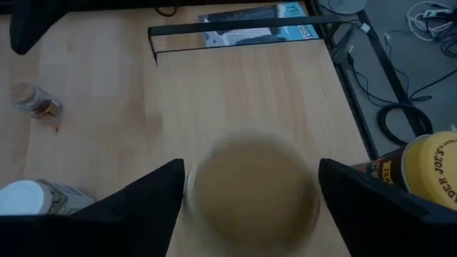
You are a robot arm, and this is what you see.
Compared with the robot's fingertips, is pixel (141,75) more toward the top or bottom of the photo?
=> Pixel (141,75) is nearer the top of the photo than the robot's fingertips.
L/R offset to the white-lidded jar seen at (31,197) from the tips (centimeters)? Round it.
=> Roughly 20 centimeters to the left.
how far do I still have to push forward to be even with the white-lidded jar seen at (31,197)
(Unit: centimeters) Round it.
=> The white-lidded jar seen at (31,197): 9 centimeters.
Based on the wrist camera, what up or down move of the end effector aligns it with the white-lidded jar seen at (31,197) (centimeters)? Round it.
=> Go 8 centimeters down.
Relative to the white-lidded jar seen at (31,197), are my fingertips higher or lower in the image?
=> In the image, the fingertips appear higher than the white-lidded jar seen at (31,197).
